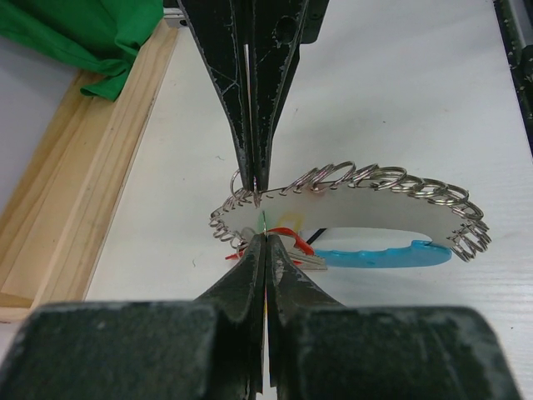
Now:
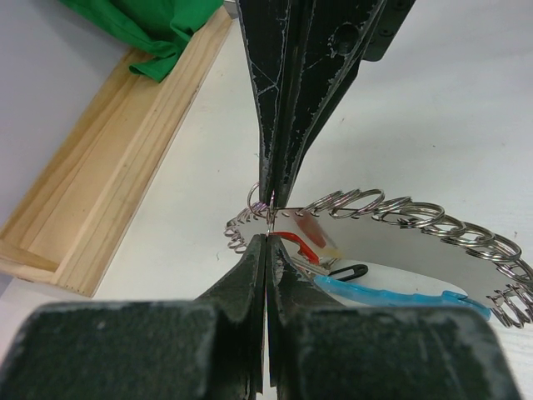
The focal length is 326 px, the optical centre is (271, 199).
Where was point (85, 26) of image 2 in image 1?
[27, 54]
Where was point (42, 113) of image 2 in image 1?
out of view
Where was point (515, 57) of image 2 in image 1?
[444, 28]
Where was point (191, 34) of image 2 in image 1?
[137, 48]
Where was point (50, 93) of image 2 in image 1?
[0, 127]
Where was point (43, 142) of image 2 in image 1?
[1, 179]
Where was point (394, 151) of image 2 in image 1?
[347, 131]
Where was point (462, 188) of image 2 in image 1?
[414, 156]
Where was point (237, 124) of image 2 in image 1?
[196, 130]
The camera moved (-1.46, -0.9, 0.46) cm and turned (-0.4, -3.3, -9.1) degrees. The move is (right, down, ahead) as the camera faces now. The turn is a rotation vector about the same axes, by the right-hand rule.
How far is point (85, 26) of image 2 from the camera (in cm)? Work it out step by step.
Same point in image 1: (27, 54)
Lens distortion: small
Without the rotation = (27, 54) rotated by (0.4, 3.3, 9.1) degrees = (79, 23)
Disparity in x = 79 - 85 = -6 px, too small to triangulate
Depth ≈ 62.9 cm
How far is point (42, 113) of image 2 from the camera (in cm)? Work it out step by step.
Same point in image 1: out of view, so can't triangulate
Depth ≈ 57.1 cm
